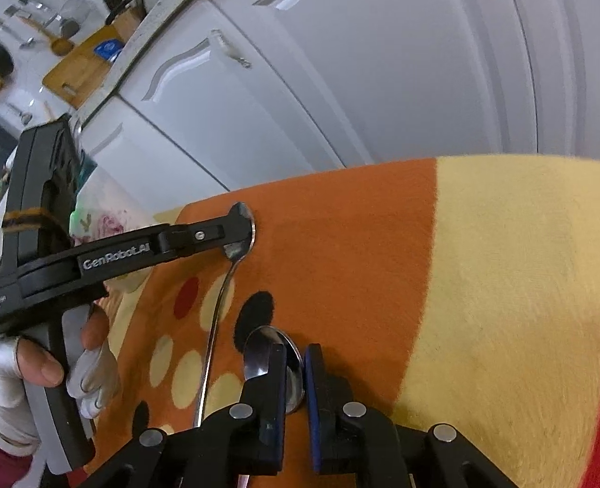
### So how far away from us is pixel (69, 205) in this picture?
14.3 cm.

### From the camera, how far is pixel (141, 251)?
11.5 cm.

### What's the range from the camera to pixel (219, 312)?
17.5 cm.

